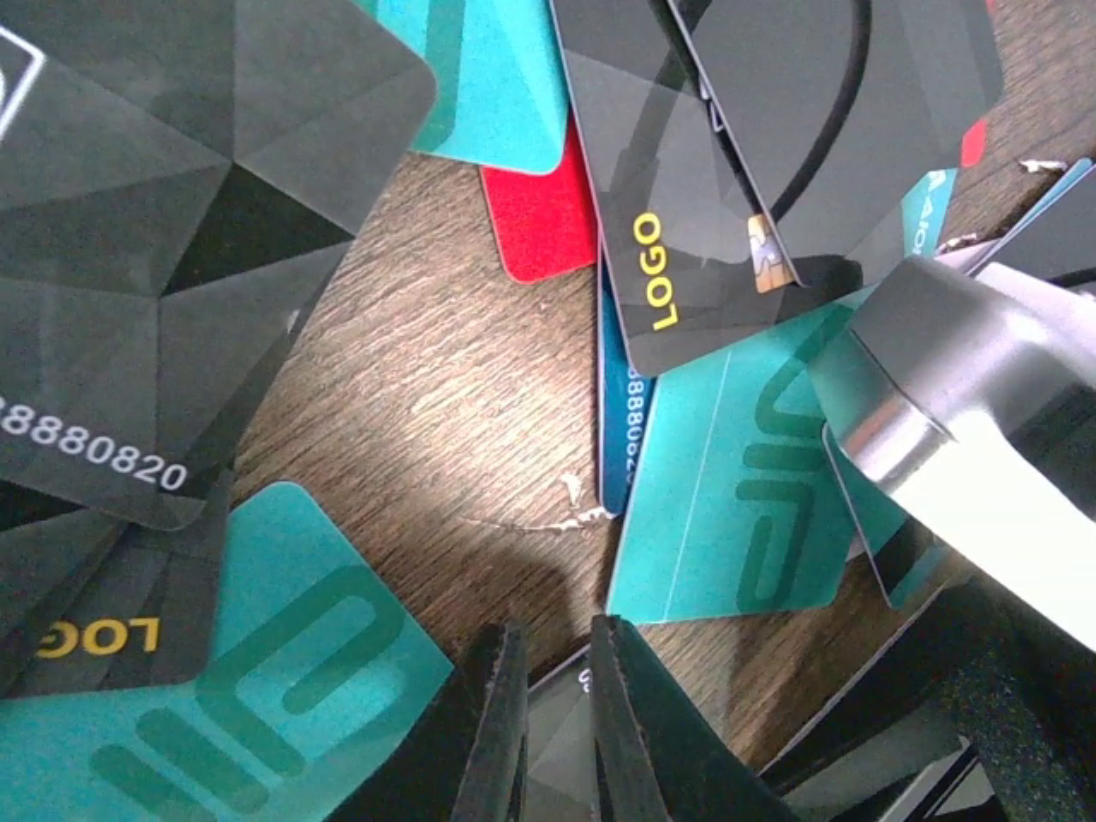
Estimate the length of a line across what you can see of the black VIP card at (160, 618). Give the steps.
Real size ~ 1.6 cm
Edges: (98, 567), (207, 657)
Apparent size = sqrt((207 - 98)**2 + (657 - 567)**2) = 141 px
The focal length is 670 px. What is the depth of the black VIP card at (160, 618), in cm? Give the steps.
Distance = focal length * real size / apparent size = 670 * 1.6 / 141 = 7.6 cm
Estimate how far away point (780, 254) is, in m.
0.098
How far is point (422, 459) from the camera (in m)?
0.083
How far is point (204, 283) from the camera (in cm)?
6.4
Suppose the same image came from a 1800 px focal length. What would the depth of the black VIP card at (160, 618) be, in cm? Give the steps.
Distance = focal length * real size / apparent size = 1800 * 1.6 / 141 = 20.4 cm
